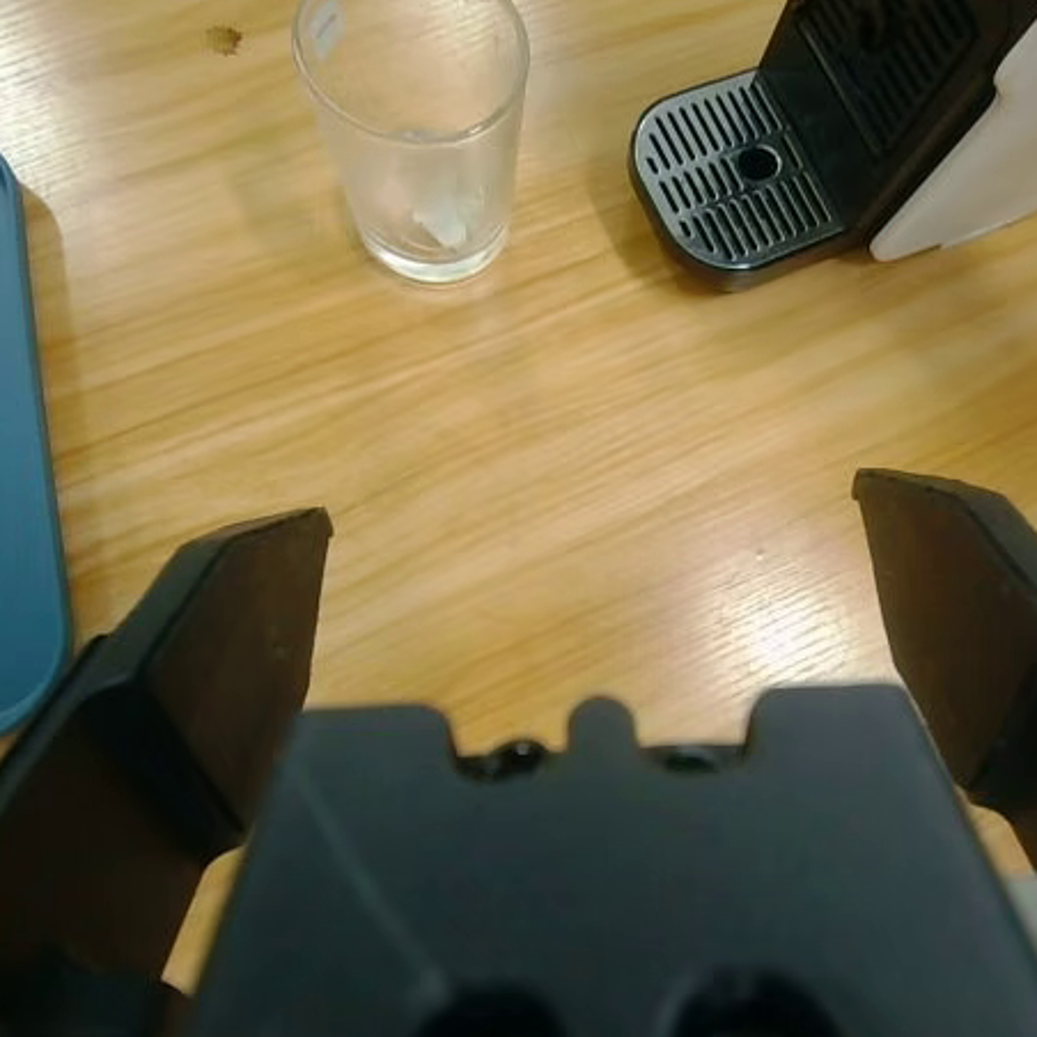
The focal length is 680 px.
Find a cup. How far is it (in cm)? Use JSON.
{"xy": [411, 56], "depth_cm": 26.1}
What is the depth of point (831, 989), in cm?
3.9
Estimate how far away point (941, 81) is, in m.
0.223
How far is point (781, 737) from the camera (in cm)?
5.3
